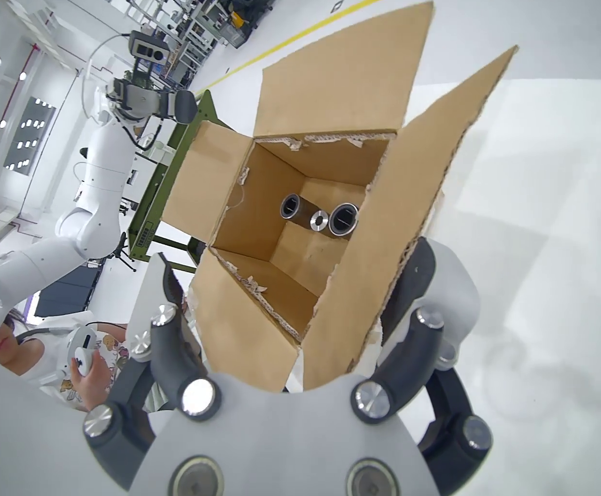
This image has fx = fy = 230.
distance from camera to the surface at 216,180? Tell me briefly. Somewhere near 17.1 in.
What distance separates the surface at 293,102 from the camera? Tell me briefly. The depth is 12.8 in.
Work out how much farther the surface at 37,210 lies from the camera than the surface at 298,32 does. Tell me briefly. Estimated 77.9 in.
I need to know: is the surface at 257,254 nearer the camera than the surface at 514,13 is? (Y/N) Y.
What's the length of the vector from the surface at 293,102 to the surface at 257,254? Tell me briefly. That's roughly 12.1 in.
